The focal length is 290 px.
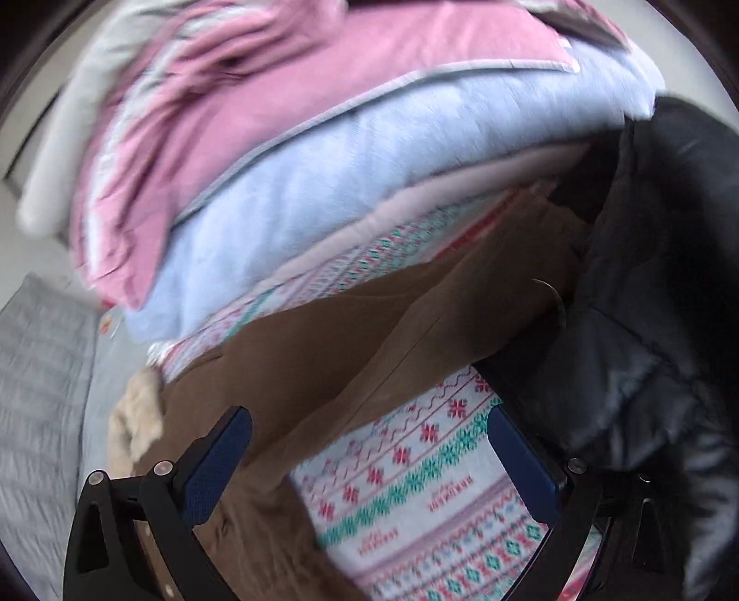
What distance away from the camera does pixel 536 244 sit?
0.529 ft

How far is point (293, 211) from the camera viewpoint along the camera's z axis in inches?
11.22

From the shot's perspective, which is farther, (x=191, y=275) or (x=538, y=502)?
(x=191, y=275)

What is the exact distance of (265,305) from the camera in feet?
1.18

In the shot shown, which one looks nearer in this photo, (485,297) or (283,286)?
(485,297)

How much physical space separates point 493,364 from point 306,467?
0.594ft

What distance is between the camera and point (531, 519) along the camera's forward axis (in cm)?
13.9

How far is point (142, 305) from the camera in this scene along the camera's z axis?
11.95 inches

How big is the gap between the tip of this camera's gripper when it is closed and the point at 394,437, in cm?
10.0

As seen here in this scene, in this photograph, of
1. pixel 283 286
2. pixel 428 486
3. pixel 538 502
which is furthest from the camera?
pixel 283 286

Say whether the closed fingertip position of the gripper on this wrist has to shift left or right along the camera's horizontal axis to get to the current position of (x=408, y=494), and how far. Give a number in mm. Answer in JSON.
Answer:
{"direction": "right", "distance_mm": 27}

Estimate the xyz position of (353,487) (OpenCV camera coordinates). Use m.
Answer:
(-0.014, 0.133, 0.205)

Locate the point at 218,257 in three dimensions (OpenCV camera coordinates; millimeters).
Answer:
(-188, -83, 309)

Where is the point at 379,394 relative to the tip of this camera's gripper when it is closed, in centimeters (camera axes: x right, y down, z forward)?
(0.4, 0.8, 4.7)

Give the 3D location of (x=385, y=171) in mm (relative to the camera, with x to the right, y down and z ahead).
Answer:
(14, -147, 247)

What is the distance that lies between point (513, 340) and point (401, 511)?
14.9 centimetres

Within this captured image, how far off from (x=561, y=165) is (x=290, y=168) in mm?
275

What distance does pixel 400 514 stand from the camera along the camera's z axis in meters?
0.18

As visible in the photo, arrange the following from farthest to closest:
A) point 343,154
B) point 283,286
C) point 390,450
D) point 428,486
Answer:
point 283,286 → point 343,154 → point 390,450 → point 428,486

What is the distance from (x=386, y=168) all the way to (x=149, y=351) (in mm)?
594

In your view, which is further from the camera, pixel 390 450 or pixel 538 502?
pixel 390 450

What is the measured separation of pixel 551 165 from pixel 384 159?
0.17 meters

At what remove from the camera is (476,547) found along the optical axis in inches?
5.72

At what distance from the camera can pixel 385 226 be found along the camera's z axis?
1.011ft

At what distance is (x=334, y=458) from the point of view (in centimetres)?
22.4

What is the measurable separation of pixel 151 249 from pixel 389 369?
32.5 centimetres

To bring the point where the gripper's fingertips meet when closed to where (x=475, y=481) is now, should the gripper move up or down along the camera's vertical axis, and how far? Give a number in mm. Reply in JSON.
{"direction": "down", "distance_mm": 76}
